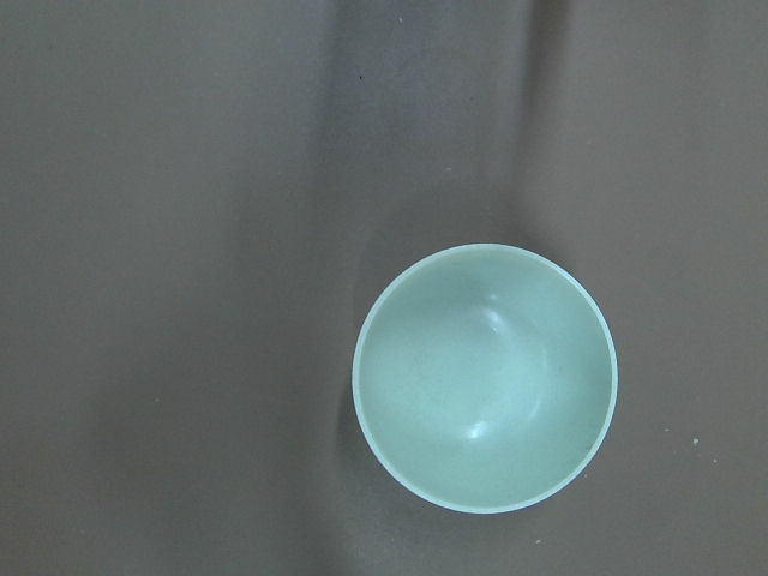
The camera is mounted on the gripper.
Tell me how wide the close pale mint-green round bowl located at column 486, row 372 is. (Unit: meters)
Roughly 0.135 m.
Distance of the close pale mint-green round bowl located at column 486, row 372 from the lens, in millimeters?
332 mm or so.
